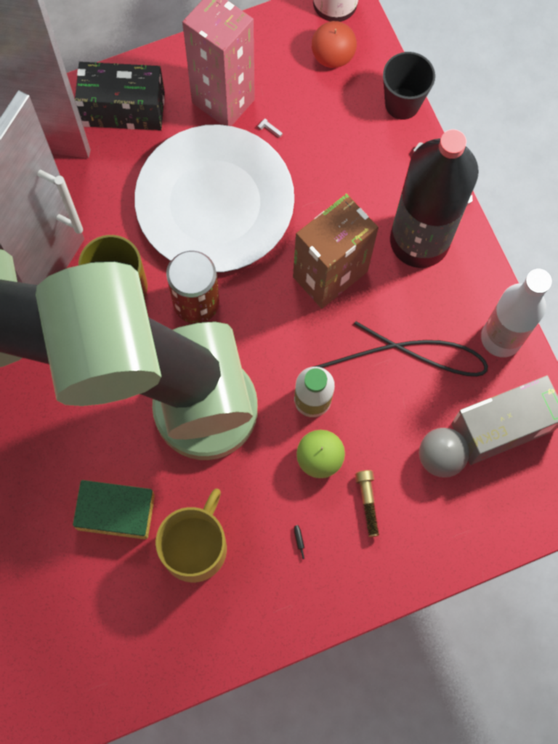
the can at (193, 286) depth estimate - 1.55 m
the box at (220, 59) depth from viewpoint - 1.57 m
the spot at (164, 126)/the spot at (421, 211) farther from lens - the spot at (164, 126)
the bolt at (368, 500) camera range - 1.58 m
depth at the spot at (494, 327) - 1.59 m
